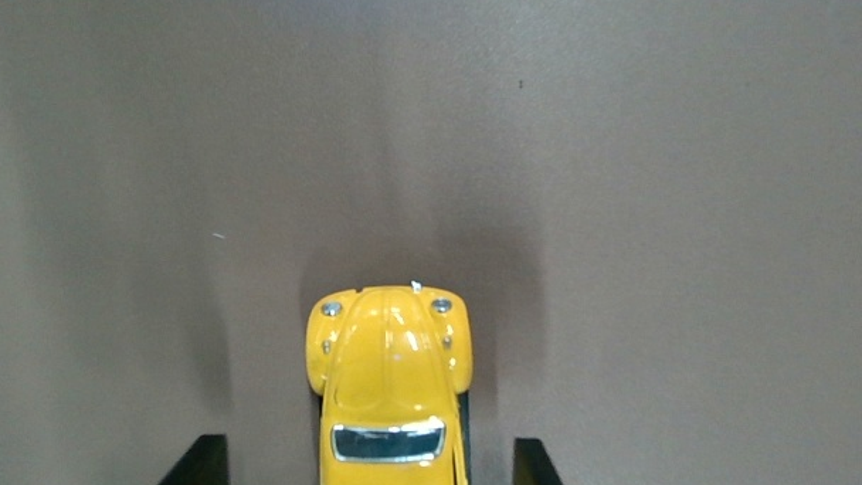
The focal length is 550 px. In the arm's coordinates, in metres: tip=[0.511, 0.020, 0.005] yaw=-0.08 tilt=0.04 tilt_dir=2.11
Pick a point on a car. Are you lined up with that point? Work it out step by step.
Car: pixel (389, 437)
Where the gripper would land: (375, 454)
Gap right in the picture: about 0.006 m
Gap up in the picture: about 0.017 m
Picture right, in the arm's axes = (cos(yaw), sin(yaw)) = (cos(-0.08), sin(-0.08)) = (0.997, -0.080)
Picture up, in the arm's axes = (-sin(yaw), cos(yaw)) = (0.080, 0.997)
Move = gap right * picture right + gap up * picture up = 0.006 * (0.997, -0.080) + 0.017 * (0.080, 0.997) = (0.007, 0.016) m
New position = tip + move = (0.511, 0.020) + (0.007, 0.016) = (0.518, 0.036) m
Distance to move = sqrt(0.007^2 + 0.016^2) = 0.017 m
Lined up (within 0.02 m)? 0.017 < 0.02, so yes
